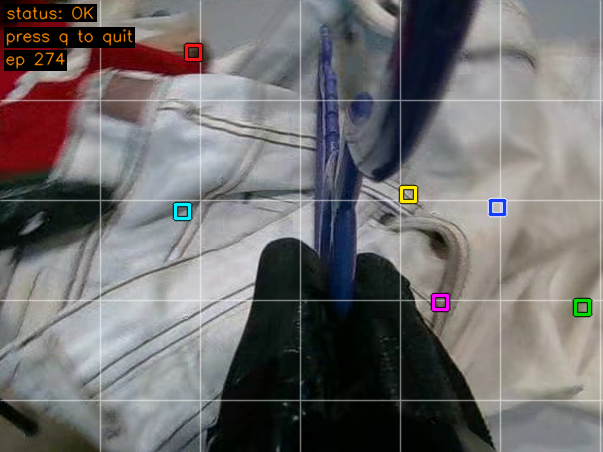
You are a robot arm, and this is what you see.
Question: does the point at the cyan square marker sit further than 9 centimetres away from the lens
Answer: yes

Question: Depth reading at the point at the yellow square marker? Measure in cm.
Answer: 20.5 centimetres

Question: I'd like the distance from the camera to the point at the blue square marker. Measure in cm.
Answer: 19.6 centimetres

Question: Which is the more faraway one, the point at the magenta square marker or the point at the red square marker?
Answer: the point at the red square marker

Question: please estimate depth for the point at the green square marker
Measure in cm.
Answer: 21.1 centimetres

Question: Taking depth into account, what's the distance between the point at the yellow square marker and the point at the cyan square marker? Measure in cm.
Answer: 10.9 centimetres

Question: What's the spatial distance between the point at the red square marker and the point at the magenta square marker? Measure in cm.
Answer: 34.7 centimetres

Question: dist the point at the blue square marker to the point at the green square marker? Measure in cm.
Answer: 6.8 centimetres

